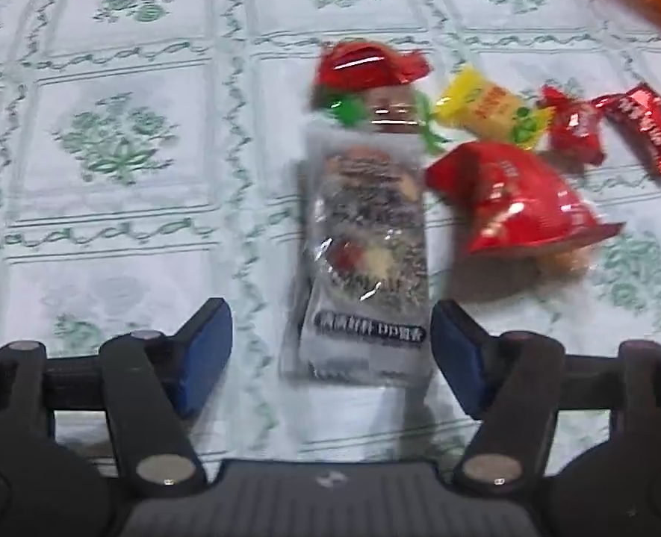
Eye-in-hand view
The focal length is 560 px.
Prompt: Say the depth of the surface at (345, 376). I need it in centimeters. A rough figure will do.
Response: 17

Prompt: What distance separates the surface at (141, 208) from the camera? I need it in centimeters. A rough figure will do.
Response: 20

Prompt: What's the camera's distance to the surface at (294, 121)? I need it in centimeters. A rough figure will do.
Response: 22

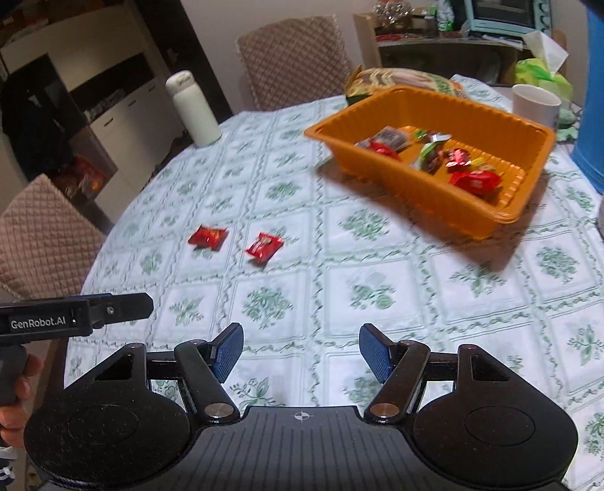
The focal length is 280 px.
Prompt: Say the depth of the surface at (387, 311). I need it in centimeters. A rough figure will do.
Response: 23

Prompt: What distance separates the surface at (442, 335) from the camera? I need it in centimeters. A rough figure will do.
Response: 20

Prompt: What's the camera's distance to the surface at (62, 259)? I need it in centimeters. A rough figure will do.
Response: 73

